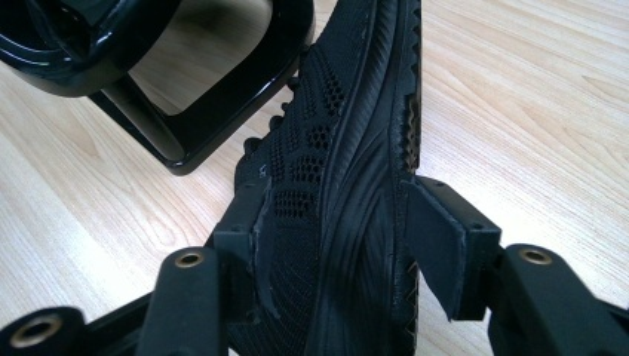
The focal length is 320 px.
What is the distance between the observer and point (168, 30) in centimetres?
30.9

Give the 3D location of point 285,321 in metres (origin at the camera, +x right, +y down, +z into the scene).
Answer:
(-0.012, 0.059, 0.132)

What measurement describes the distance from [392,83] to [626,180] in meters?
0.189

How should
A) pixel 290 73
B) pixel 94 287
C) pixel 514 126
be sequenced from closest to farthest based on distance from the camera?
pixel 94 287, pixel 514 126, pixel 290 73

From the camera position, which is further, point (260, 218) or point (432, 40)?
point (432, 40)

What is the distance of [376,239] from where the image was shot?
12.1 cm

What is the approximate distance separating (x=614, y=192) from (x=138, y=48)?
0.293m

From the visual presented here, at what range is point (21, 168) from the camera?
25.1cm

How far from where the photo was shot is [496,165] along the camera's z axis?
223mm

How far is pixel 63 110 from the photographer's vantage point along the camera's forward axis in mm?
275

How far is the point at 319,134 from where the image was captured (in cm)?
15.0

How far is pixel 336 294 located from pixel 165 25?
143mm

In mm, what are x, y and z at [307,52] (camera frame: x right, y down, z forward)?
(-4, -78, 200)

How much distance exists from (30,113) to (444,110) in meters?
0.346

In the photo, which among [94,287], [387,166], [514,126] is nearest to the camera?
[387,166]

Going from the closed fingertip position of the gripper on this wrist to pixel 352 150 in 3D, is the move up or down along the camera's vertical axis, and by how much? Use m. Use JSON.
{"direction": "up", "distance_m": 0.018}

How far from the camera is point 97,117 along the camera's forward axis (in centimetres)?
26.8

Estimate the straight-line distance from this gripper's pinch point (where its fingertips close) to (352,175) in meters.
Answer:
0.025

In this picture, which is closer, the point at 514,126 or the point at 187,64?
the point at 514,126

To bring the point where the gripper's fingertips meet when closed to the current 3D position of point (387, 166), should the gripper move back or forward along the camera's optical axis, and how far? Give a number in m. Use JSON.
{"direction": "forward", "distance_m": 0.020}

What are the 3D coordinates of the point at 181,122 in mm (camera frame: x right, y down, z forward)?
(-100, -42, 243)

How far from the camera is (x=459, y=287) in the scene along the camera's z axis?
7.3cm

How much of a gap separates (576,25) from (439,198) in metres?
0.301

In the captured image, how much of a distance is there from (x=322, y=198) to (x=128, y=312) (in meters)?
0.087

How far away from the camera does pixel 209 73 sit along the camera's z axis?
280 mm

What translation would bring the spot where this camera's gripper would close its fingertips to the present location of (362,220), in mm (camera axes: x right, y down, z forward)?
(10, 10, 13)

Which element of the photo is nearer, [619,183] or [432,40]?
[619,183]
